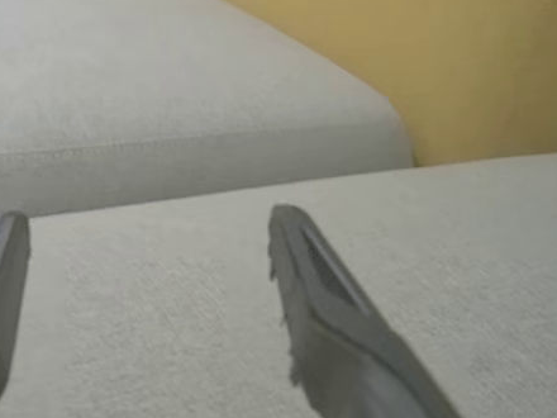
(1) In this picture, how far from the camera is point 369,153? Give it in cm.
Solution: 70.6 centimetres.
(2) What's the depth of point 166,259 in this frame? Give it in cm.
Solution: 33.5 centimetres.
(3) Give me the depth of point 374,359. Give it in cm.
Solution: 7.8 centimetres.
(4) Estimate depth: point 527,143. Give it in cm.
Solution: 73.4 centimetres.
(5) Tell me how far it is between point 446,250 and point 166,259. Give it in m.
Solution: 0.167 metres.
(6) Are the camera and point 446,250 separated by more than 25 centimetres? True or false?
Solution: True.
